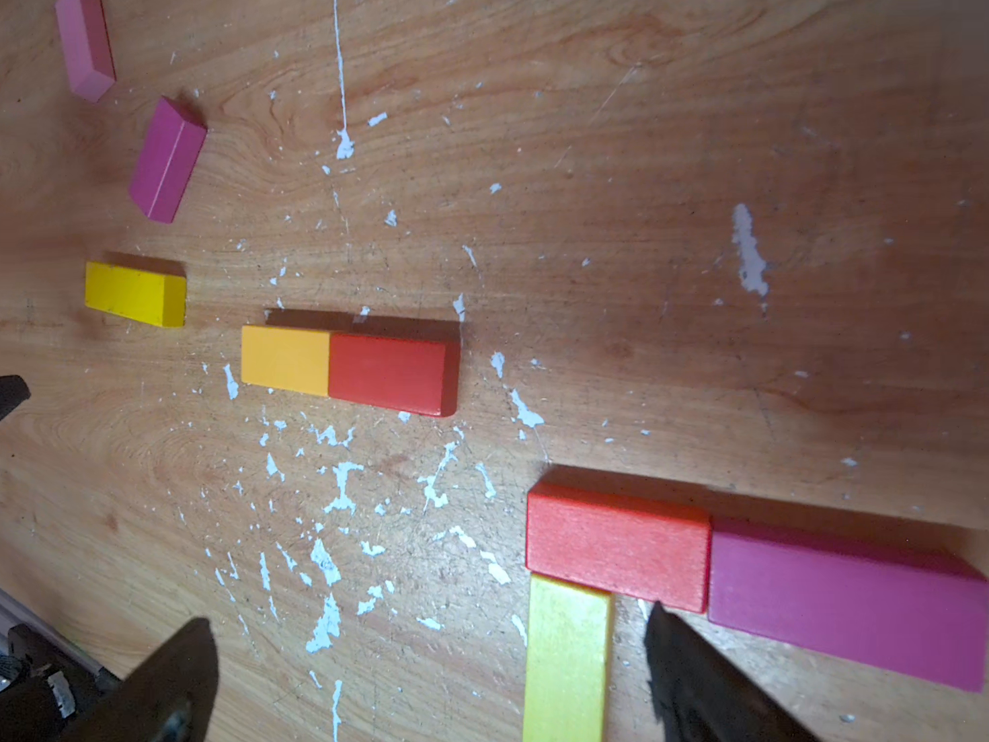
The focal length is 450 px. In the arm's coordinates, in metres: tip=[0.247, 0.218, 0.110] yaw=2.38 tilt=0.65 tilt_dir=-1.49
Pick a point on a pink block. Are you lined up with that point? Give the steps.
Pink block: at (84, 46)
Going straight down, the gripper lands at: (546, 520)
Offset right in the picture ≈ -0.311 m
Offset up in the picture ≈ 0.248 m
Picture right, in the arm's axes = (cos(yaw), sin(yaw)) = (cos(2.38), sin(2.38)) = (-0.724, 0.690)
Picture up, in the arm's axes = (-sin(yaw), cos(yaw)) = (-0.690, -0.724)
Move = offset right × picture right + offset up × picture up = -0.311 × (-0.724, 0.690) + 0.248 × (-0.690, -0.724) = (0.054, -0.394) m
Target = tip + move = (0.247, 0.218) + (0.054, -0.394) = (0.301, -0.176) m
Distance to move = √(0.054² + (-0.394)²) = 0.398 m
Lined up (within 0.02 m)? 0.398 ≥ 0.02, so no
